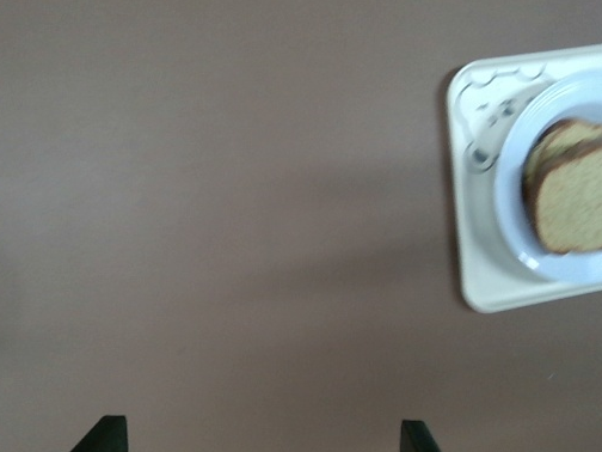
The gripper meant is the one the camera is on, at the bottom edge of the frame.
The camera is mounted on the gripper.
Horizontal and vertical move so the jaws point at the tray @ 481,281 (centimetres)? Right: 22.1 cm / up: 1.6 cm
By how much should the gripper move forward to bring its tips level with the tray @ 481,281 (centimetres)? 36.0 cm
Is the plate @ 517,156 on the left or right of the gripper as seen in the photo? Right
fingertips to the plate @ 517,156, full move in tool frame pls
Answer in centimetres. Right: 23.8 cm / up: 14.9 cm / forward: 32.1 cm
